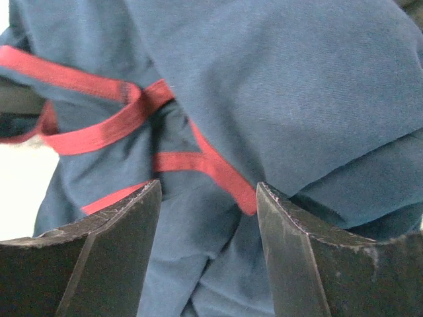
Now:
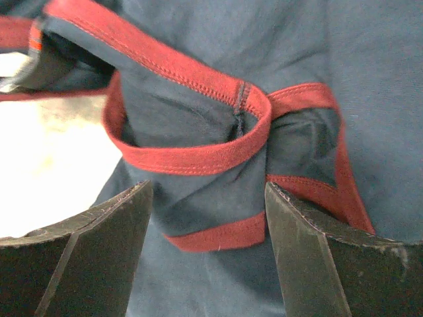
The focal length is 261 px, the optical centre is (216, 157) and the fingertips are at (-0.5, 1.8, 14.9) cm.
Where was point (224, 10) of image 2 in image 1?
[88, 34]
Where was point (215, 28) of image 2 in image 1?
[87, 47]
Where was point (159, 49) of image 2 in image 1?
[53, 68]
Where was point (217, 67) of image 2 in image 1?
[99, 74]
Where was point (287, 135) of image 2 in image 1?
[171, 120]
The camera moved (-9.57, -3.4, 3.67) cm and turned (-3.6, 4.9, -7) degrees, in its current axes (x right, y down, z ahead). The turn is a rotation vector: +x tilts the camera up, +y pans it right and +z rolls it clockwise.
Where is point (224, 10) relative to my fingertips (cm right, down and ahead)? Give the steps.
Match in image 1: (88, 34)
Lens distortion: small
With the camera's turn undone = (88, 34) rotated by (3.6, -4.9, 7) degrees = (73, -11)
Shift in x = 73 - 224 = -151 px
Pixels from centre = 73 - 216 = -143 px
Depth = (focal length · move right - pixels from centre · move ahead) / shift = (261 · (-9.57) - (-143) · 3.67) / (-151) = (-2497.77 - (-524.81)) / (-151) = -1972.96 / (-151) = 13.1 cm
Right of the camera = (x - centre x) · depth / focal length = (224 - 216) · 13.1 / 261 = 0.4 cm
Down from the camera = (y - centre y) · depth / focal length = (10 - 157) · 13.1 / 261 = -7.4 cm
From the fingertips = (right, down, depth) - fingertips = (0.4, -7.4, 13.1) - (-0.5, 1.8, 14.9) = (0.9, -9.2, -1.8) cm
Would the fingertips close on that exact spot? no
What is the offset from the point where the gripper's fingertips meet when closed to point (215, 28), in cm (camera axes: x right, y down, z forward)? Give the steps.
Match in image 1: (87, 47)
Lens distortion: small
With the camera's turn undone = (87, 47) rotated by (3.6, -4.9, 7) degrees = (70, 4)
Shift in x = 70 - 215 = -145 px
Pixels from centre = 70 - 216 = -146 px
Depth = (focal length · move right - pixels from centre · move ahead) / shift = (261 · (-9.57) - (-146) · 3.67) / (-145) = (-2497.77 - (-535.82)) / (-145) = -1961.95 / (-145) = 13.5 cm
Right of the camera = (x - centre x) · depth / focal length = (215 - 216) · 13.5 / 261 = -0.1 cm
Down from the camera = (y - centre y) · depth / focal length = (28 - 157) · 13.5 / 261 = -6.7 cm
From the fingertips = (right, down, depth) - fingertips = (-0.1, -6.7, 13.5) - (-0.5, 1.8, 14.9) = (0.4, -8.5, -1.4) cm
Would the fingertips close on that exact spot? no
